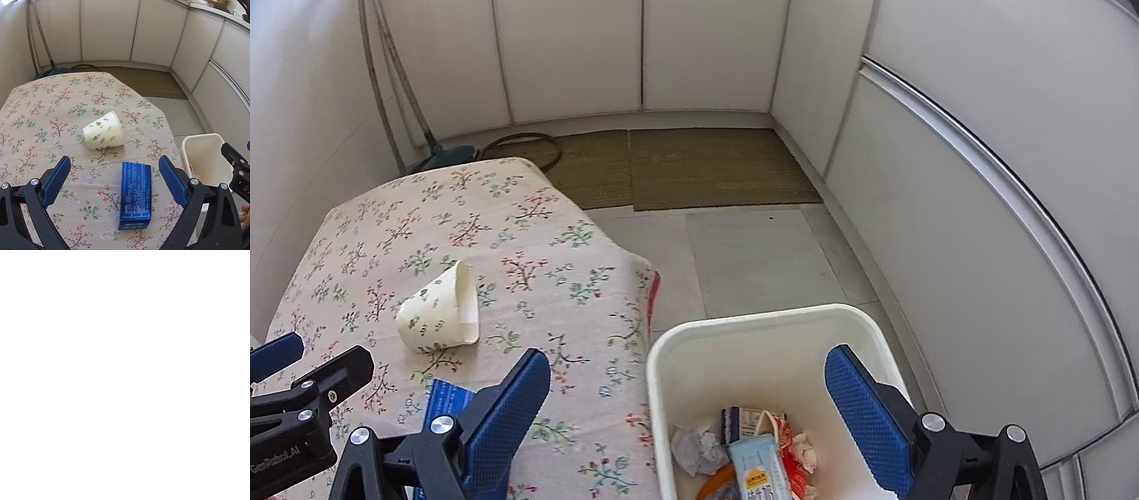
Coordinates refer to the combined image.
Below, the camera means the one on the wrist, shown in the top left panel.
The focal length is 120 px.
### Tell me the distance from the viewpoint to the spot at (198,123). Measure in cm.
72.8 cm

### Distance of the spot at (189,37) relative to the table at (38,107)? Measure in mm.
1051 mm

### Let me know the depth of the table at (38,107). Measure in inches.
11.2 in

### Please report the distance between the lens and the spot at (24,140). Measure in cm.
22.8 cm

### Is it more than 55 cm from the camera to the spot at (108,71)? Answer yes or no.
yes

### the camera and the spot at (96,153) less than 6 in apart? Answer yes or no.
no

